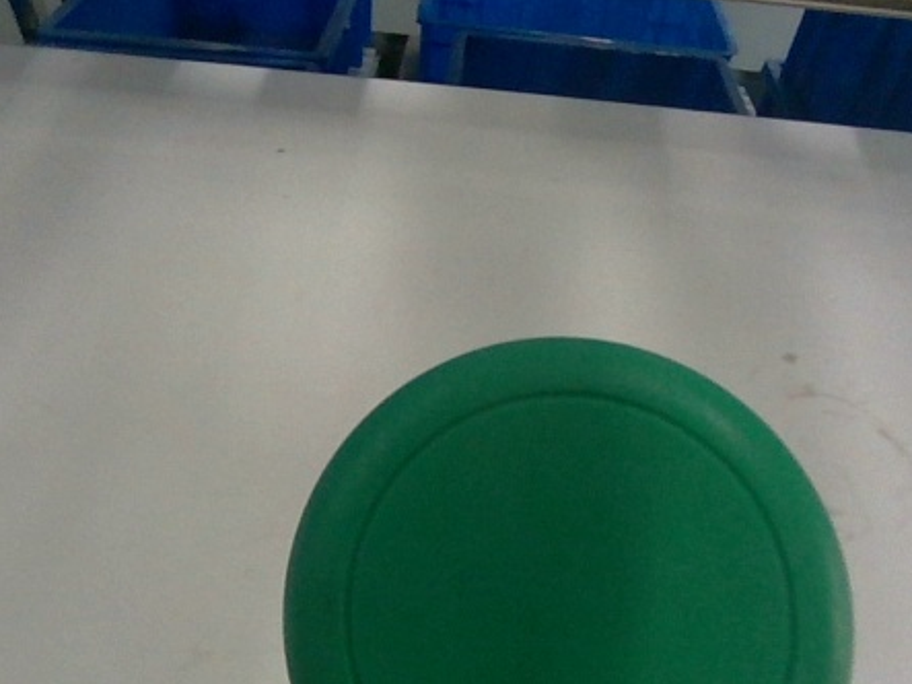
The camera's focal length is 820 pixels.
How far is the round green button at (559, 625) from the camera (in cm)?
6.3
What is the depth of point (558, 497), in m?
0.062
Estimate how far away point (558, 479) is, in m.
0.063
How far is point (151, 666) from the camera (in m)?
0.258
